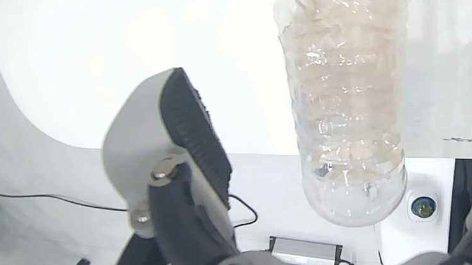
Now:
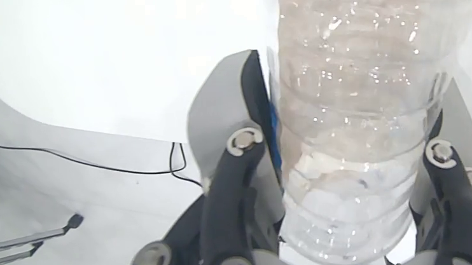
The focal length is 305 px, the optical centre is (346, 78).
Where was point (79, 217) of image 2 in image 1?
[85, 262]
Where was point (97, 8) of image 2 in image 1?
[124, 58]
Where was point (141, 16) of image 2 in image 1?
[156, 61]
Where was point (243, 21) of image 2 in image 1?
[225, 59]
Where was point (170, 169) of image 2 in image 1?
hidden
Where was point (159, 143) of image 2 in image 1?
hidden
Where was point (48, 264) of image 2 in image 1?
out of view
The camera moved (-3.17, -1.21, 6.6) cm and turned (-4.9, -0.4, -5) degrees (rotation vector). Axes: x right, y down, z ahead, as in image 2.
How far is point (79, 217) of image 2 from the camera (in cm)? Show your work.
Same point in image 1: (85, 262)
Lens distortion: too large to triangulate
Depth ≈ 128.8 cm
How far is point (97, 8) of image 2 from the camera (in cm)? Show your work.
Same point in image 1: (124, 58)
Lens distortion: too large to triangulate
Depth ≈ 14.5 cm
